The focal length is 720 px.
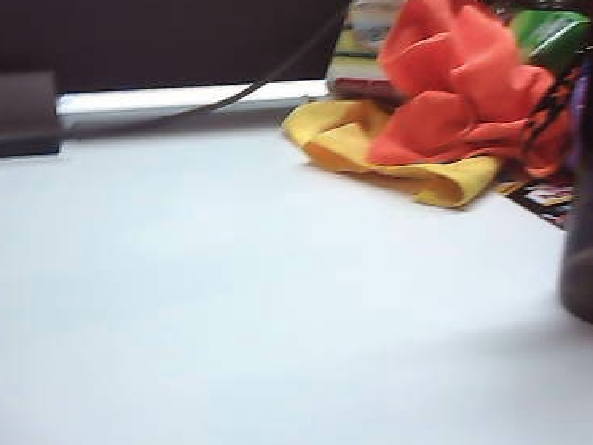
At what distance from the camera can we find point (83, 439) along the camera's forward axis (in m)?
0.326

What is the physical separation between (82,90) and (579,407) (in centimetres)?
60.7

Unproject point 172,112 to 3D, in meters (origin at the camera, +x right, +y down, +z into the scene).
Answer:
(-0.129, -0.114, 0.776)

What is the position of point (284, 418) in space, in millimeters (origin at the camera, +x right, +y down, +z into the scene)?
(-6, 93, 338)

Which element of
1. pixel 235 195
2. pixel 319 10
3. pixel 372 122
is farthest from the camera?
pixel 319 10

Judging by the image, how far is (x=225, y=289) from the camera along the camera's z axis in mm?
451

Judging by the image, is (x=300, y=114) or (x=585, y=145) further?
(x=300, y=114)

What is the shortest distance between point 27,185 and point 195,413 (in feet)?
1.117

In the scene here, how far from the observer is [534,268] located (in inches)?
18.74

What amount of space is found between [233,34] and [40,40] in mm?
192

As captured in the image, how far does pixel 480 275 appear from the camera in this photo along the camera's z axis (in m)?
0.467

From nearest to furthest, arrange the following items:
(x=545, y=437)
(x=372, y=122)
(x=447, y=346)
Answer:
1. (x=545, y=437)
2. (x=447, y=346)
3. (x=372, y=122)

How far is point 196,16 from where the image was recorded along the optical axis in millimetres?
769

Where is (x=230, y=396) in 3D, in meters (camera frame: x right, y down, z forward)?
(-0.033, 0.086, 0.354)

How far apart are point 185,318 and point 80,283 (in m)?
0.083

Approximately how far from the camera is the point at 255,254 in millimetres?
495

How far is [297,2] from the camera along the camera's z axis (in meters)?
0.787

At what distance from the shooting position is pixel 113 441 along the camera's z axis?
1.070ft

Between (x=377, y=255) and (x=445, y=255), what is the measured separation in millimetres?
47

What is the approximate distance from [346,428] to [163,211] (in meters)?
0.284

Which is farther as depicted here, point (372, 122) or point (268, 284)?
point (372, 122)

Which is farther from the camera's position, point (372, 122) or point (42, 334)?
point (372, 122)

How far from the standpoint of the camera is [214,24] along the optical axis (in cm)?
77.8
